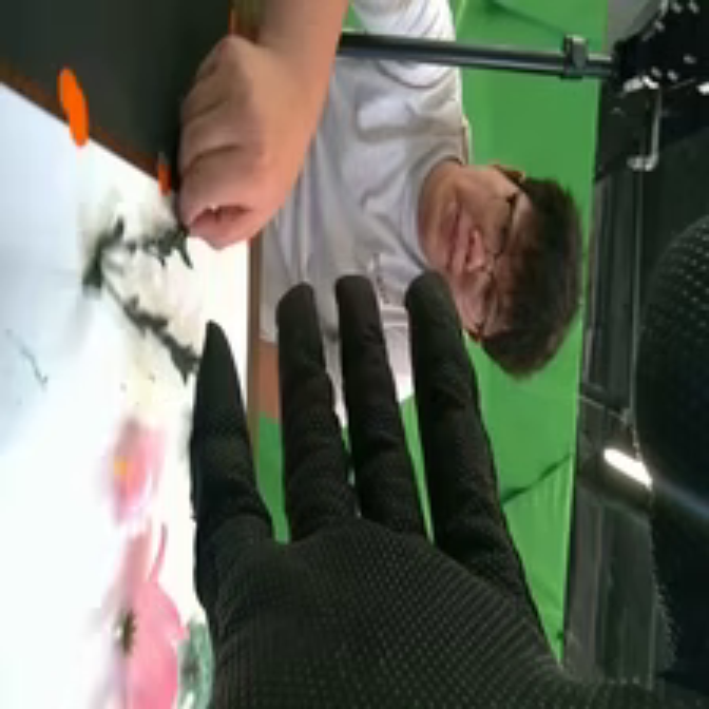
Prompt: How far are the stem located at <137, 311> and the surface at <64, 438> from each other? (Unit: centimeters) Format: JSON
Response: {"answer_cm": 7.2}

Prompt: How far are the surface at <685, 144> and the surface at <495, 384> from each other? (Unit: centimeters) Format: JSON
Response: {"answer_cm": 197.2}

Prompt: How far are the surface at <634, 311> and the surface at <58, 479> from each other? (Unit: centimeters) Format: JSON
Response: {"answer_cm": 331.3}

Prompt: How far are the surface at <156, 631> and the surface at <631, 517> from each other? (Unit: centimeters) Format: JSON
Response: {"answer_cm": 302.6}

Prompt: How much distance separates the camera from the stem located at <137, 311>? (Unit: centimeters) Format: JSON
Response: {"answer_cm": 25.0}

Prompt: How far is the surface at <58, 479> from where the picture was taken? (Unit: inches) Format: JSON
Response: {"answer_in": 7.5}

